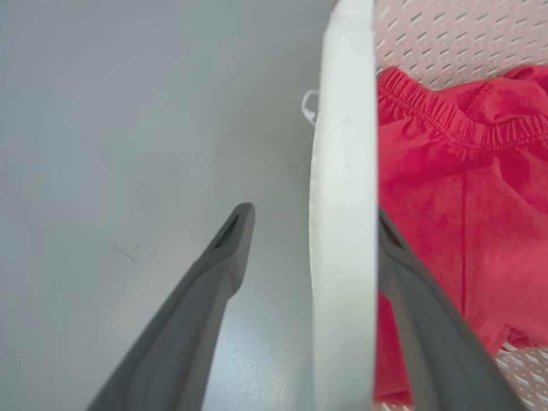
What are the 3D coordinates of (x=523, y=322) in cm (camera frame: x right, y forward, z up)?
(11.0, 11.2, -5.2)

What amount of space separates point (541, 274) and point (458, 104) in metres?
0.101

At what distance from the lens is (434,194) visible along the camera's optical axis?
133 mm

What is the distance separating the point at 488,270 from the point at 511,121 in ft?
0.277

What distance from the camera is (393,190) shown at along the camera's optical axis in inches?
5.67

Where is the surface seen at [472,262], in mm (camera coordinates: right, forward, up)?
(88, 117, -26)

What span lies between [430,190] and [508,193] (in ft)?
0.112

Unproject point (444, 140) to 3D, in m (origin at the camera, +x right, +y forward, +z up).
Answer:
(0.092, 0.142, 0.035)

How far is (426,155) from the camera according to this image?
14.2cm

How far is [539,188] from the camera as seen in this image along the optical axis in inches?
4.64

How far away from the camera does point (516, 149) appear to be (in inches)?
5.16

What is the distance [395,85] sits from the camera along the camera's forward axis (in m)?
0.147

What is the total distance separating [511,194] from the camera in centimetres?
11.8

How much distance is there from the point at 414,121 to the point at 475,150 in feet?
0.117

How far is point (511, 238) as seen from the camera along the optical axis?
11.1cm

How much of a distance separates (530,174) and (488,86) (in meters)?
0.057

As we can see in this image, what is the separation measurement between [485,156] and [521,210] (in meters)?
0.035

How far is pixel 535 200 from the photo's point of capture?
0.118 m
